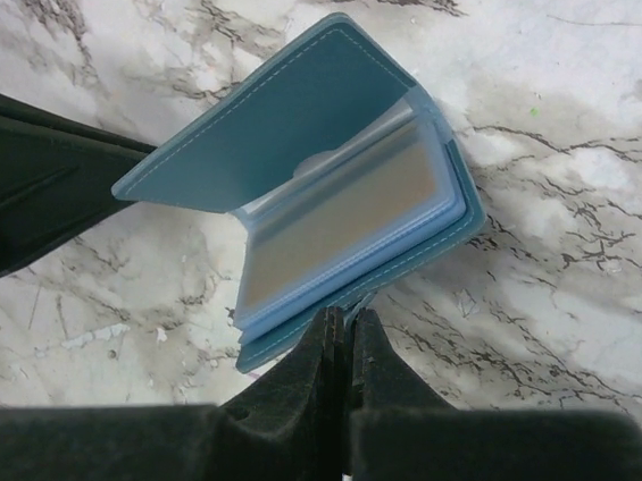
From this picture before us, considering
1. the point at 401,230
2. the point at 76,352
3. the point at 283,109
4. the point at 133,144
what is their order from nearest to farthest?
1. the point at 401,230
2. the point at 283,109
3. the point at 133,144
4. the point at 76,352

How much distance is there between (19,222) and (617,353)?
0.783 ft

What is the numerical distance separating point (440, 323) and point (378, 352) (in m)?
0.11

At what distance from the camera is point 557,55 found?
0.18m

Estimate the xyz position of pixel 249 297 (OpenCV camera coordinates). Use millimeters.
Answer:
(-26, 21, 184)

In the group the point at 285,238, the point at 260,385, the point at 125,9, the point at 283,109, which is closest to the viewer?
the point at 260,385

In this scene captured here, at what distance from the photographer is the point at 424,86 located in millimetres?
202

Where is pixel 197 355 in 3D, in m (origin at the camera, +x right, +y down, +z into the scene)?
(-0.063, 0.059, 0.258)

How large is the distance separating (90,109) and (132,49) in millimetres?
42

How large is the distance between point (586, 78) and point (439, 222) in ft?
0.29

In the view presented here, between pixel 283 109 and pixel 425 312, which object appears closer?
pixel 283 109

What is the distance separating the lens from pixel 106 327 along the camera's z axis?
28.5 centimetres

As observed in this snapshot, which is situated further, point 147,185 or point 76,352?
point 76,352

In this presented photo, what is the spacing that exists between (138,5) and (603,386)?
0.932 ft

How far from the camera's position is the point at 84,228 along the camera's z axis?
0.721 feet

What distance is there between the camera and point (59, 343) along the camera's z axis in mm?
302

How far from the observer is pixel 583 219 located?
0.578 feet

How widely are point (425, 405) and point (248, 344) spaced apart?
115mm

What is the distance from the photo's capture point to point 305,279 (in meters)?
0.17

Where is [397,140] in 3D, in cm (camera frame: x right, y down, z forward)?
(2.9, -3.8, 18.5)

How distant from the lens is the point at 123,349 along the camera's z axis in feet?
0.92

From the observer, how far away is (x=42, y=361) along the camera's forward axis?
0.31 metres

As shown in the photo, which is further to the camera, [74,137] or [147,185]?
[74,137]
